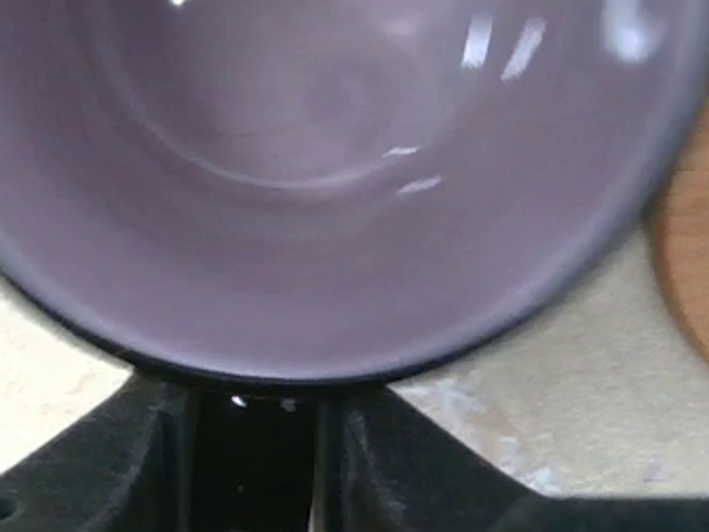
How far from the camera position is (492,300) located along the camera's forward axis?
104 mm

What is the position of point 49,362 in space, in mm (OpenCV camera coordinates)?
(-64, 20, 188)

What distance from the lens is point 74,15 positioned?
0.125 m

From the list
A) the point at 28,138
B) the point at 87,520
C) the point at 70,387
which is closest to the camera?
the point at 87,520

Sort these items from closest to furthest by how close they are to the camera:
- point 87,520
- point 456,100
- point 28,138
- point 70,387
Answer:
point 87,520, point 28,138, point 456,100, point 70,387

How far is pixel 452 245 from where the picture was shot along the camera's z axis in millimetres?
115

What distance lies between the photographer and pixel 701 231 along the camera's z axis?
18.6cm

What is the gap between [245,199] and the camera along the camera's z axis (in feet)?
0.445

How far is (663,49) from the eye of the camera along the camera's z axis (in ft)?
0.337

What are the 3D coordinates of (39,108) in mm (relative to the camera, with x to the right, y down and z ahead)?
(-41, -20, 114)

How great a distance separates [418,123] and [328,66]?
17mm

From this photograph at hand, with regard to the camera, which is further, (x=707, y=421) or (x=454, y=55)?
(x=707, y=421)

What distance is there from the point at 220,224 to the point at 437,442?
4.9cm

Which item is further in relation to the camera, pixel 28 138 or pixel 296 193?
pixel 296 193

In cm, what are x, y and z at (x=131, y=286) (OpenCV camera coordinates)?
(-2.7, 0.2, 10.7)

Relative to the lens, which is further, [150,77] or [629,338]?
[629,338]

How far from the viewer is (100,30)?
0.131m

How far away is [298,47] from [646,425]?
115 mm

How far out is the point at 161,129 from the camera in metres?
0.138

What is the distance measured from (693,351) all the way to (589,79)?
0.340 feet

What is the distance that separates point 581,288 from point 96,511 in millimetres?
140

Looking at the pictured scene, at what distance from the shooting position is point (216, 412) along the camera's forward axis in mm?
114
